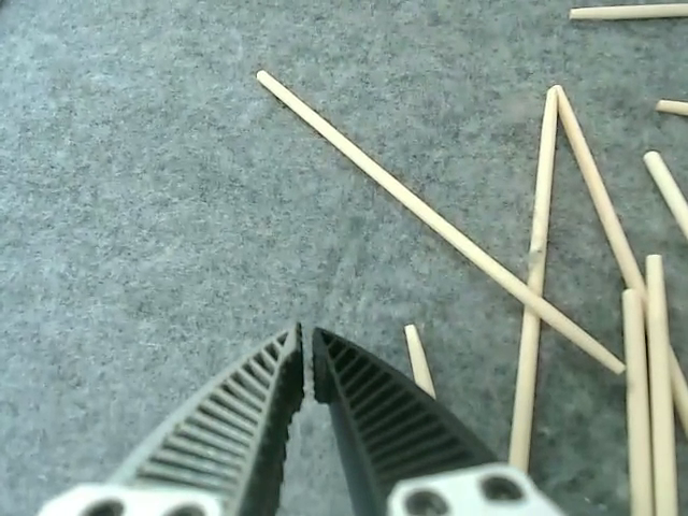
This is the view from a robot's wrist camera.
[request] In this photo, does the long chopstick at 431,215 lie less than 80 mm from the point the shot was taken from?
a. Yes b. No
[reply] b. No
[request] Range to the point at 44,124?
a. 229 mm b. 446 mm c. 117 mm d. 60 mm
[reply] a. 229 mm
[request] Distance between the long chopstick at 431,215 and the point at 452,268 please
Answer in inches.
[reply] 0.9 in
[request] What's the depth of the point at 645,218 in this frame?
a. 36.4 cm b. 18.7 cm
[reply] b. 18.7 cm
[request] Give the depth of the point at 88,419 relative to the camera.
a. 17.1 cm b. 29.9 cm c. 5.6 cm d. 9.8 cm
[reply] a. 17.1 cm
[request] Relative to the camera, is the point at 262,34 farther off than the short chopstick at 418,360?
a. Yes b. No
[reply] a. Yes
